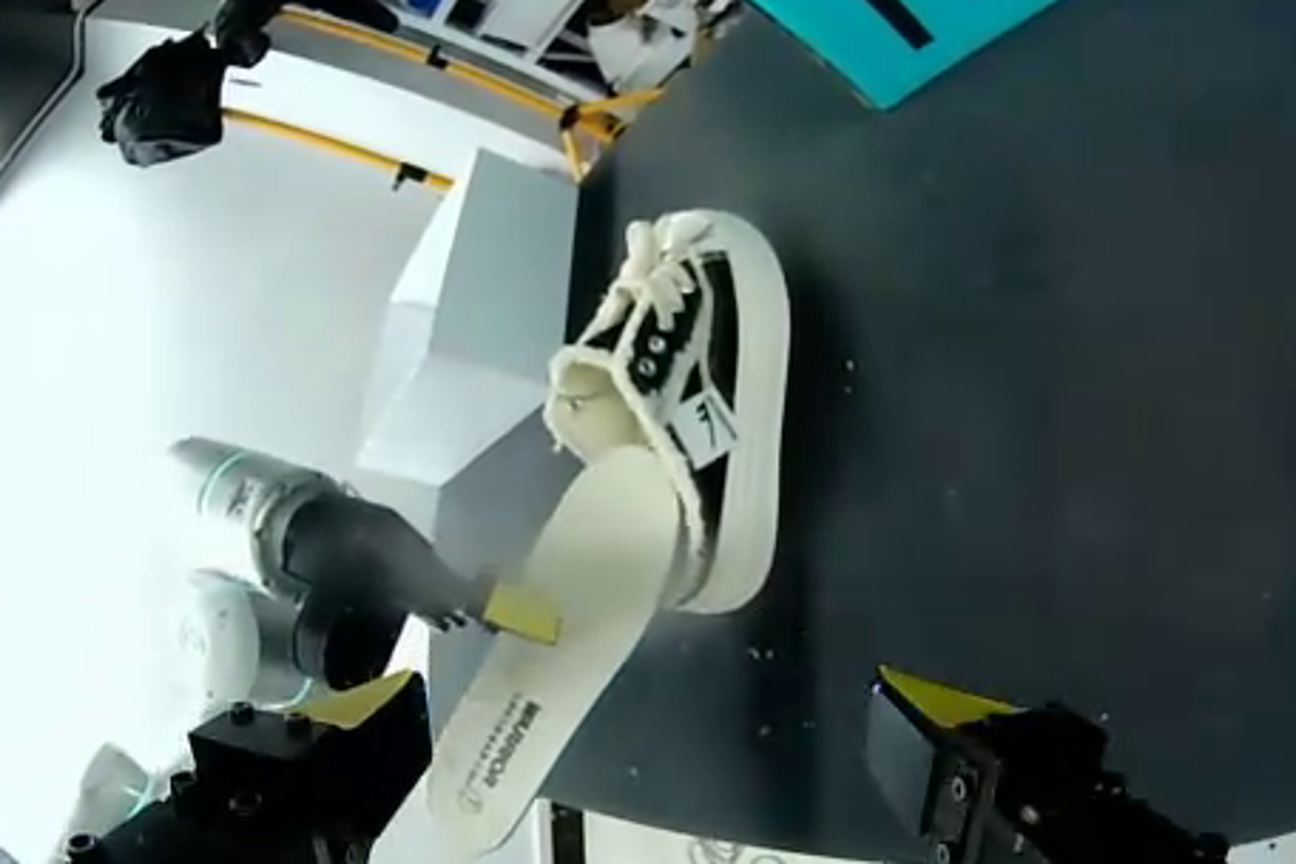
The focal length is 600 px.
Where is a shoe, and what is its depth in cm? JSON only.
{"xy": [677, 368], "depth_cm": 31.4}
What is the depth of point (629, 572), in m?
0.30
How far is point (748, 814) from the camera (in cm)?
29.0
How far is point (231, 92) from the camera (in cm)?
143.9
